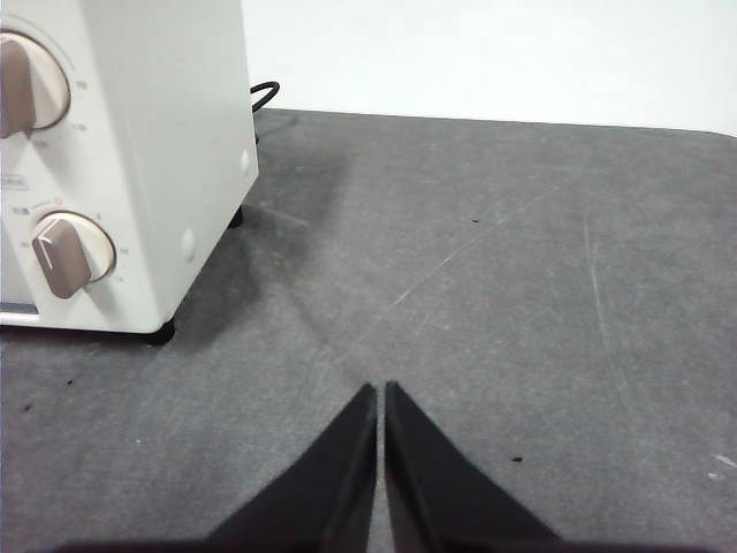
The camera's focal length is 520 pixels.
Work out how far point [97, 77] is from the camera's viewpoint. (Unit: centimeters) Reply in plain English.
In camera coordinates, point [97, 77] has a depth of 20.2 cm.
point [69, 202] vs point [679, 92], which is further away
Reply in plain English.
Looking at point [69, 202] and point [679, 92], the one further back is point [679, 92].
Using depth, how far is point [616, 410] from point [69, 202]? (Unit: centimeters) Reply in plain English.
distance from point [616, 410] to point [69, 202] is roughly 28.8 cm
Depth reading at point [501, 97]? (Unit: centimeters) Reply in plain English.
The camera sees point [501, 97] at a depth of 65.1 cm.
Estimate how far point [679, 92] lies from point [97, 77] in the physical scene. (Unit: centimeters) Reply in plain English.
In the real scene, point [97, 77] and point [679, 92] are separated by 65.0 cm, point to point.
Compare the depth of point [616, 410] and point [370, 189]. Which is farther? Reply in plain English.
In terms of distance to the camera, between point [616, 410] and point [370, 189] the larger belongs to point [370, 189].
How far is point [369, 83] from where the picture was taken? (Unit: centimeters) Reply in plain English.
The camera sees point [369, 83] at a depth of 65.6 cm.
